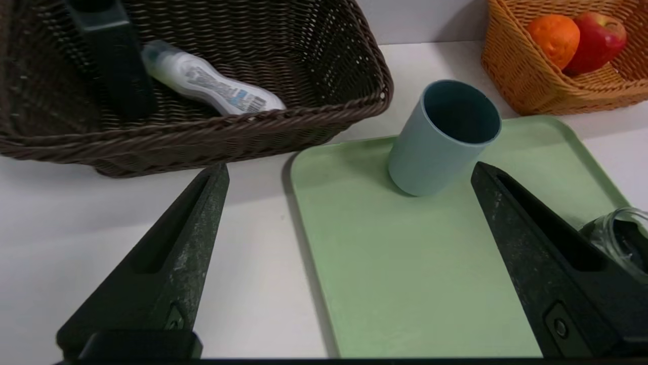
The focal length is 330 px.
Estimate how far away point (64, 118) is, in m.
0.28
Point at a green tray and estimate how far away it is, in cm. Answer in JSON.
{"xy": [421, 300], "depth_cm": 29.9}
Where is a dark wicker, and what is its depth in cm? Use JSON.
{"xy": [293, 46], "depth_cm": 41.1}
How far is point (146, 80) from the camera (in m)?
0.30
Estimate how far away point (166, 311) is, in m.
0.07
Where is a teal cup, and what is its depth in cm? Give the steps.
Location: (453, 125)
Endpoints: (415, 195), (474, 88)
Size in pixels = √((474 - 415)² + (195 - 88)²) = 122 px
Actual size ≈ 11.6 cm
Distance from the camera = focal length × actual size / size in pixels = 330 × 11.6 / 122 = 31.4 cm
